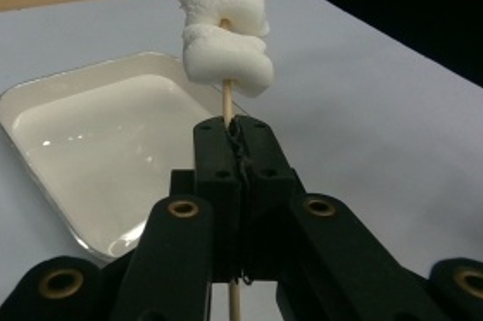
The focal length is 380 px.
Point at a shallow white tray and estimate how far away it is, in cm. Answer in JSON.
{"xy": [97, 121], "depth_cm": 26.3}
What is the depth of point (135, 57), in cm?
30.1
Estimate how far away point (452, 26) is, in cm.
67.1
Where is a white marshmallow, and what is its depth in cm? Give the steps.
Location: (225, 54)
Opposite edges: (182, 48), (272, 72)
Size in pixels = √((272 - 182)² + (72 - 48)²) = 93 px
Real size ≈ 2.3 cm
Depth = focal length · real size / size in pixels = 380 · 2.3 / 93 = 9.4 cm
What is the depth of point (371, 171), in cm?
28.9
